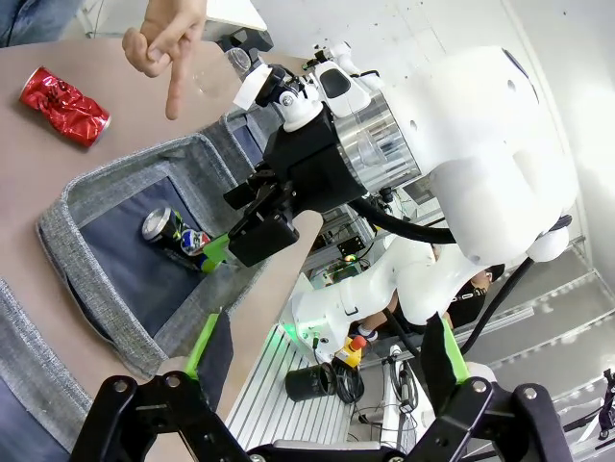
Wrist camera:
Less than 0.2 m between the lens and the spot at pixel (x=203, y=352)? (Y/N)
Y.
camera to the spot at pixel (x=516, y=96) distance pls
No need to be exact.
0.23 m.
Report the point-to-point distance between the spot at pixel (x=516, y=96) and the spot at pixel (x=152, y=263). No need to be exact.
0.44 m.
